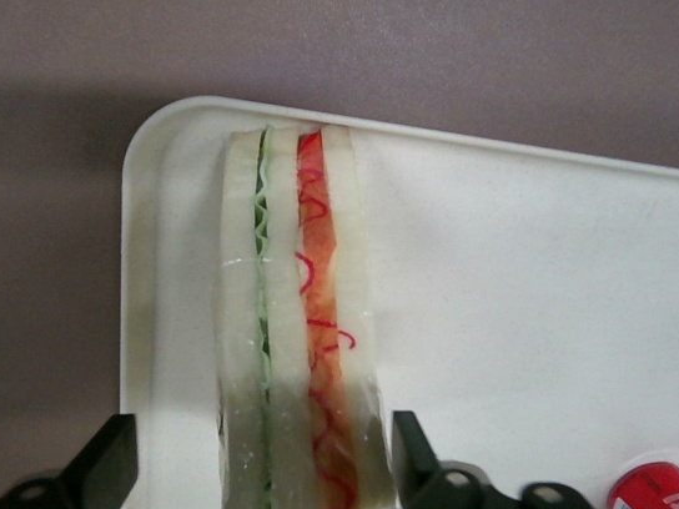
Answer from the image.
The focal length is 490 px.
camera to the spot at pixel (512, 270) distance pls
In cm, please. 22.7 cm
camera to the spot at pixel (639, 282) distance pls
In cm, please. 23.8 cm
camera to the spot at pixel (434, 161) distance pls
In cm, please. 20.4 cm
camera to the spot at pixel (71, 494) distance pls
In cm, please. 10.9 cm
